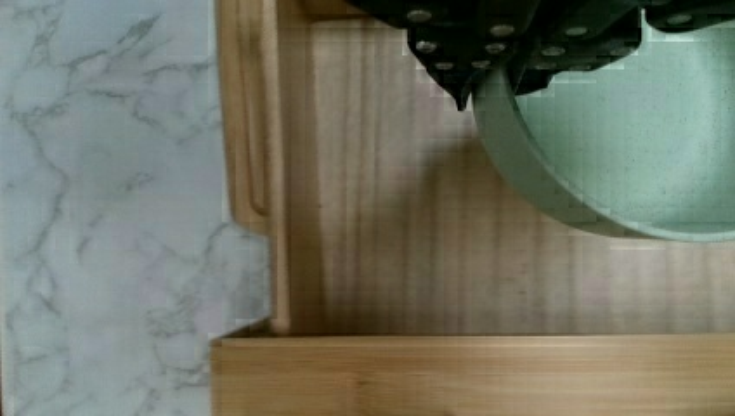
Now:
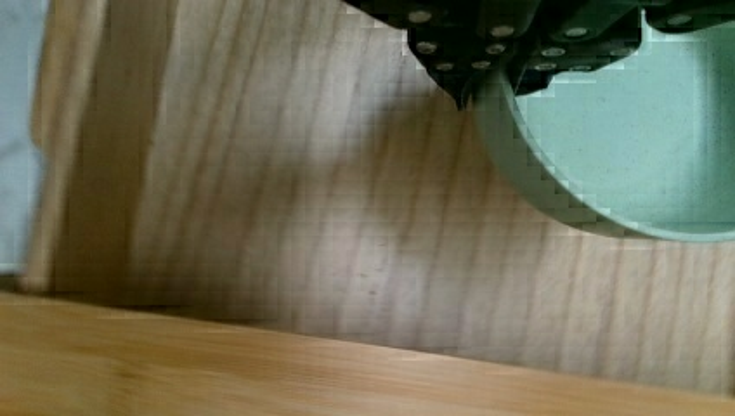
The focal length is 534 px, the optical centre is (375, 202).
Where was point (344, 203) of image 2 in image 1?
[480, 221]
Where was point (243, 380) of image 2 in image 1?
[444, 375]
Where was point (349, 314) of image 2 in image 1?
[506, 313]
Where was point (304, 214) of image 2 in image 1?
[449, 236]
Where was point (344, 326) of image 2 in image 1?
[504, 323]
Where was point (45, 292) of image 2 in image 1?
[290, 333]
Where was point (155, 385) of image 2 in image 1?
[382, 387]
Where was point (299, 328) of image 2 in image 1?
[466, 330]
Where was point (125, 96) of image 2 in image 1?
[304, 179]
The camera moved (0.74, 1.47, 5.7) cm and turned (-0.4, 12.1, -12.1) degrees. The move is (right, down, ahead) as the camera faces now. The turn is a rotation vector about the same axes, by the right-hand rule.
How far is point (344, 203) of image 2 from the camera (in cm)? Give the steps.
In image 1: (480, 221)
Lens distortion: small
Corrected for the turn = (480, 221) rotated by (0.4, -12.1, 12.1) degrees = (361, 226)
Shift in y = 226 - 203 = 23 px
Pixels from centre = 226 - 202 = 24 px
Depth = (focal length * move down - pixels from centre * move ahead) / shift = (534 * 1.47 - 24 * 5.7) / 23 = (784.98 - 136.8) / 23 = 648.18 / 23 = 28.2 cm
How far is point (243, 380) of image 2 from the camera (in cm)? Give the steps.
In image 1: (444, 375)
Lens distortion: small
Corrected for the turn = (444, 375) rotated by (0.4, -12.1, 12.1) degrees = (294, 370)
Shift in x = 294 - 243 = 51 px
Pixels from centre = 294 - 375 = -81 px
Depth = (focal length * move right - pixels from centre * move ahead) / shift = (534 * 0.74 - (-81) * 5.7) / 51 = (395.16 - (-461.7)) / 51 = 856.86 / 51 = 16.8 cm
